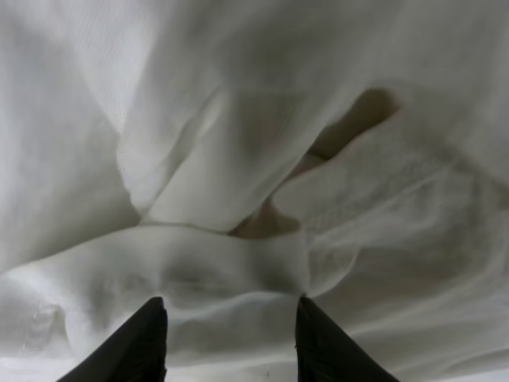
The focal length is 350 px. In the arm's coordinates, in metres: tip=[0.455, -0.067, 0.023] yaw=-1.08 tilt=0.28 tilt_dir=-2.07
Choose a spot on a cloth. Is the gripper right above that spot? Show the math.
Cloth: pixel (420, 239)
Going straight down, the gripper lands at: (227, 289)
Gap right in the image ≈ 0.062 m
Gap up in the image ≈ 0.006 m
Image right, in the arm's axes = (cos(yaw), sin(yaw)) = (cos(-1.08), sin(-1.08)) = (0.471, -0.882)
Image up, in the arm's axes = (-sin(yaw), cos(yaw)) = (0.882, 0.471)
Move = gap right · image right + gap up · image up = 0.062 · (0.471, -0.882) + 0.006 · (0.882, 0.471) = (0.034, -0.052) m
Goal = tip + move = (0.455, -0.067) + (0.034, -0.052) = (0.489, -0.119) m
Length of the move = √(0.034² + (-0.052)²) = 0.062 m
Lined up (within 0.02 m)? 0.062 ≥ 0.02, so no
